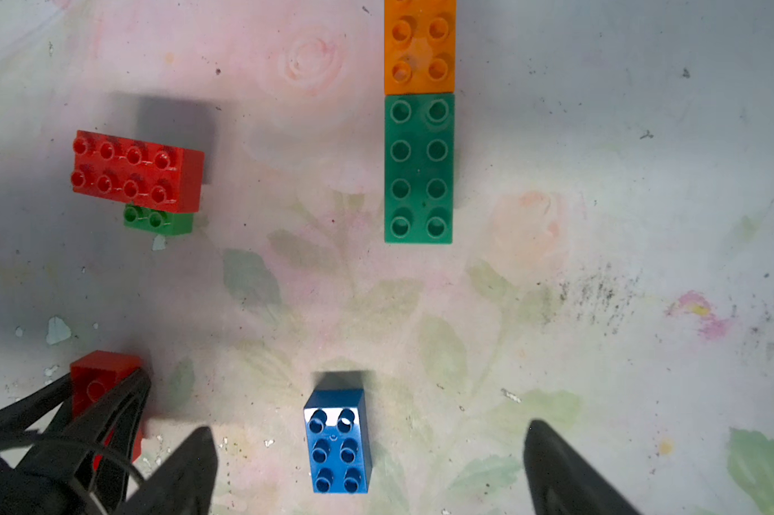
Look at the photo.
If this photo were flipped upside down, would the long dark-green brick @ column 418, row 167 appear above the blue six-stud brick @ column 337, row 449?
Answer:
No
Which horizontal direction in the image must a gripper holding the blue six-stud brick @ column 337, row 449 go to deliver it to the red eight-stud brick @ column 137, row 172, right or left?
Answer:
Left
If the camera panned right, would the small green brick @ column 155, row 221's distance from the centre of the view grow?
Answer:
Yes
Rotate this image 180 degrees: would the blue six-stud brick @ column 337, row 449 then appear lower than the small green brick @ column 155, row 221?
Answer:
No
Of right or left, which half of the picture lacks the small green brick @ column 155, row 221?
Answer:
Right
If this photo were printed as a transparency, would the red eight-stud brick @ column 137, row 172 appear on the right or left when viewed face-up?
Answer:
Left
